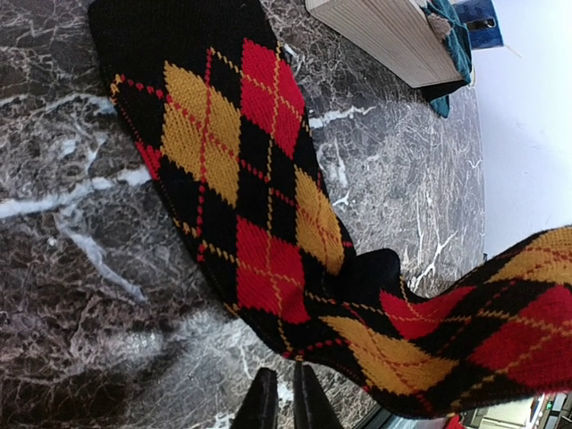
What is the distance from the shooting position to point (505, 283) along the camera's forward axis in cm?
8.3

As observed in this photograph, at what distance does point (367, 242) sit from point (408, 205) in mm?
78

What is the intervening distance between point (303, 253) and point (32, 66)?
0.125m

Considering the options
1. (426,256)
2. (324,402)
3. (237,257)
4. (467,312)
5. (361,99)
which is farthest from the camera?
(426,256)

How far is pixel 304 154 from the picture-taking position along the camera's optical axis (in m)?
0.138

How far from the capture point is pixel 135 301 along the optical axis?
0.299 feet

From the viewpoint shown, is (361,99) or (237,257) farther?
(361,99)

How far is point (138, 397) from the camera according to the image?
0.089 meters

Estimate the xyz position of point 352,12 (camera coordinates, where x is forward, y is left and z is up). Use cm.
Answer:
(14.5, -4.2, 11.6)

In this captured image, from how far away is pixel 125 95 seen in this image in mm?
79

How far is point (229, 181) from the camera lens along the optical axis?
11.0 cm

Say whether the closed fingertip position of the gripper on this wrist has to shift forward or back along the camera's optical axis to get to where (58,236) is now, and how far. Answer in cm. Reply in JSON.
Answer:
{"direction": "back", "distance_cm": 1.7}

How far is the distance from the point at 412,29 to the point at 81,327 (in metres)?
0.223

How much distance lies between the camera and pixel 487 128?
62.5 cm

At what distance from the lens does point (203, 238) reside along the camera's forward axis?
0.104m

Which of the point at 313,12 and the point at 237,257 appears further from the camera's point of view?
the point at 313,12

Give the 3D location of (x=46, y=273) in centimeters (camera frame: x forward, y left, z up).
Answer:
(7.1, 6.7, -1.7)

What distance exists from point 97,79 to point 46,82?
0.017m

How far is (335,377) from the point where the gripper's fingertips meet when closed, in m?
0.105

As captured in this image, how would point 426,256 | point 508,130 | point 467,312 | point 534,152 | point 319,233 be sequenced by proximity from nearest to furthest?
1. point 467,312
2. point 319,233
3. point 426,256
4. point 534,152
5. point 508,130

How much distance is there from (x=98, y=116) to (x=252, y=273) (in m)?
0.078

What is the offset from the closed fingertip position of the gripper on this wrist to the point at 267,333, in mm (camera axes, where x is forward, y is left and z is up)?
(20, 6, 7)

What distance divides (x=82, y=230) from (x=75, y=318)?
0.028 meters

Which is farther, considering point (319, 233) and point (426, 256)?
point (426, 256)

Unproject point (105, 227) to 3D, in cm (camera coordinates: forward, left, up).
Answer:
(8.4, 5.3, -0.4)

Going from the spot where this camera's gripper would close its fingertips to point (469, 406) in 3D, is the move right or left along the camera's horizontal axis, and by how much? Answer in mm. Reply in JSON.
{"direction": "right", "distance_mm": 50}

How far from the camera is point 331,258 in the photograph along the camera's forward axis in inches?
5.60
